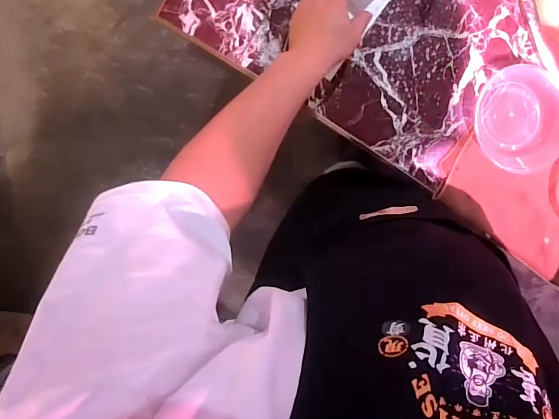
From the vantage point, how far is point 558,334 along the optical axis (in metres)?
1.341

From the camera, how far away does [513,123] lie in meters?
0.510

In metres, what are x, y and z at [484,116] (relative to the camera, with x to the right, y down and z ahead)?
(0.276, -0.125, 0.521)

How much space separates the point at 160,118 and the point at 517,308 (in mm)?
1351

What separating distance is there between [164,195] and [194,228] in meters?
0.044

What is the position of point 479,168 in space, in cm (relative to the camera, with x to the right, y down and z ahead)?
(27.8, -5.6, 54.8)

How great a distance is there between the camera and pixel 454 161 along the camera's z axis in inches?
21.51

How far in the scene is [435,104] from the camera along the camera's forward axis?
535mm

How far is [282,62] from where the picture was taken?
45.2 cm

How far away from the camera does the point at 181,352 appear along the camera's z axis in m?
0.226

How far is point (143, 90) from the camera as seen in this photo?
1.434 m

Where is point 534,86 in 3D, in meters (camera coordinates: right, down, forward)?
(0.347, -0.165, 0.490)

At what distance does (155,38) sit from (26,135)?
73.4 cm

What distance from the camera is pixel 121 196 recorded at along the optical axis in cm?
35.9

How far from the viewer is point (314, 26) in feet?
1.505
